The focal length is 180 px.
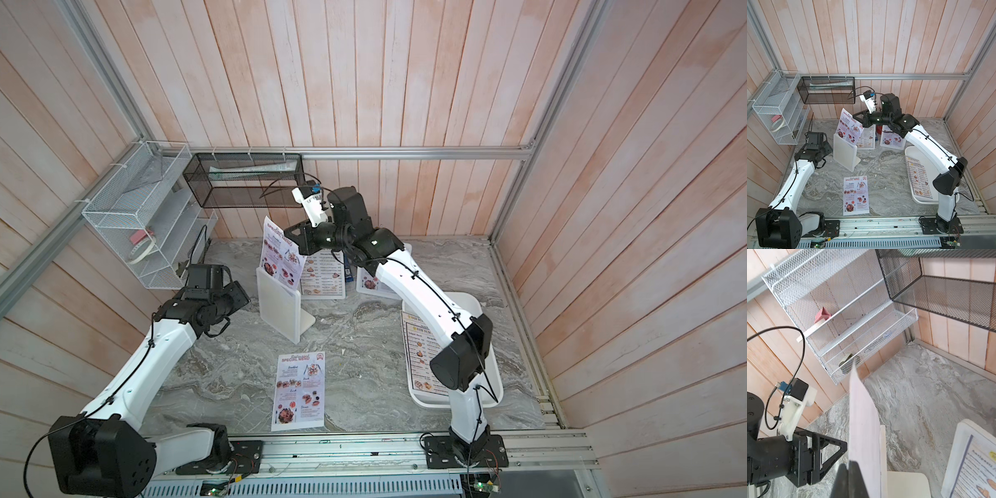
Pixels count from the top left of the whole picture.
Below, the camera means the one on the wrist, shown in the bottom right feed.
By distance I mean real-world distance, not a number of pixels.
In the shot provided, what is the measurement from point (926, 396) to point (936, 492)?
23.1 cm

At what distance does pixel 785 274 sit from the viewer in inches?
14.83

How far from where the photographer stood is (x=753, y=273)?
405 millimetres

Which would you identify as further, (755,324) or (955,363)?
(955,363)

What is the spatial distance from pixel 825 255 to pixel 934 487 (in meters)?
0.539

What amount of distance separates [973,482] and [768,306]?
555mm

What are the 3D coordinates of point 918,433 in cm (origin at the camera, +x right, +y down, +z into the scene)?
(12.1, 14.8, 50.8)

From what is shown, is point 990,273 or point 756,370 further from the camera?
point 756,370

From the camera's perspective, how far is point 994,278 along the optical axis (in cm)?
41.1

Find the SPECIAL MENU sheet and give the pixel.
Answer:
[863, 422]

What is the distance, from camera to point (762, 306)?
0.442 meters

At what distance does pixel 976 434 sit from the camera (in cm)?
26.8

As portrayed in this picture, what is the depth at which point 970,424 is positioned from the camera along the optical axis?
10.74 inches

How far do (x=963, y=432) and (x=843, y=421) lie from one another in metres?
0.409

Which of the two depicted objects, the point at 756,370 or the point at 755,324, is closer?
the point at 755,324

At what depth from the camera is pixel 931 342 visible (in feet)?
2.345

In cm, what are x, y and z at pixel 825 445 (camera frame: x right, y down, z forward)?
(-7.3, 10.3, 27.8)

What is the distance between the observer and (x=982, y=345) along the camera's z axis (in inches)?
21.66
